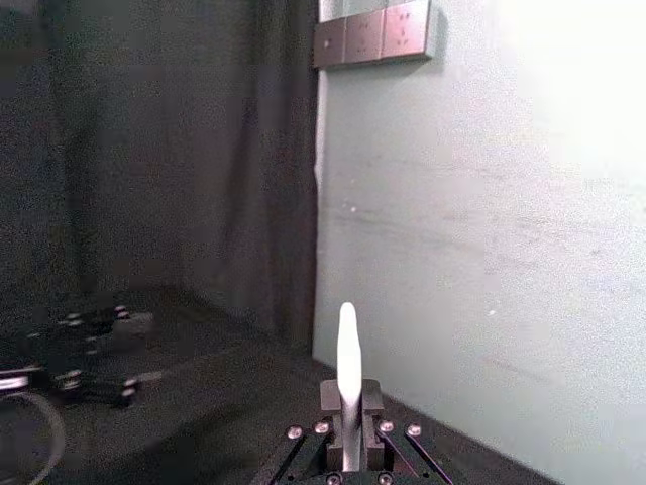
[request] Based on this photo, what's the distance between pixel (149, 113) and pixel (597, 391)? (in centimeters)
[reply] 91.1 cm
[request] What is the true 3D distance from pixel (403, 401) to pixel (135, 287)? (in centimeters)
[reply] 62.5 cm
[request] Tell me whether pixel (408, 320) is closer to the camera than pixel (441, 80).
[reply] no
[request] How far away from the viewer does pixel (597, 391) sit? (in centimeters)
[reply] 61.9 cm
[request] I need to know if pixel (508, 442) is closer than 40 cm to the camera.
[reply] no
[request] How far do you reckon pixel (408, 320) is from pixel (508, 442)? (in centimeters)
[reply] 28.0 cm
